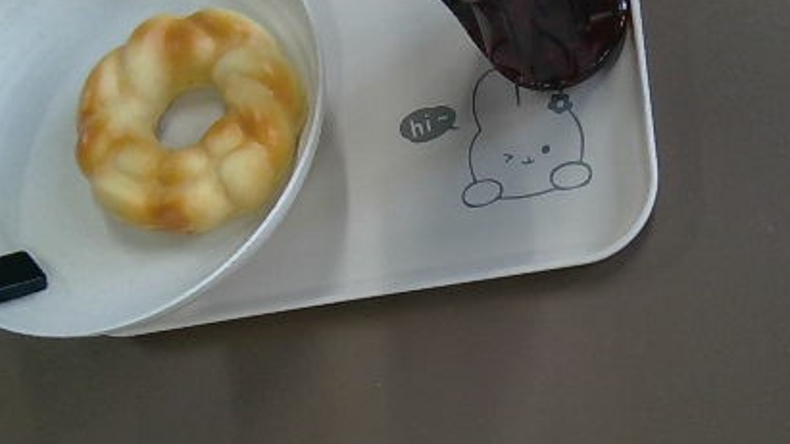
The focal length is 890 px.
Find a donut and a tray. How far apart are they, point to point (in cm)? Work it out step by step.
Donut: pixel (189, 189), depth ≈ 37.8 cm
Tray: pixel (393, 214), depth ≈ 41.1 cm
Difference across the image ≈ 8.4 cm
Depth difference = 41.1 − 37.8 = 3.3 cm
Straight-line distance = √(difference across the image² + depth difference²) = √(8.4² + 3.3²) = 9.0 cm
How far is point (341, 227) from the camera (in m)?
0.42
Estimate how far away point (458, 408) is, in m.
0.39
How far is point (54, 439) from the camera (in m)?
0.47
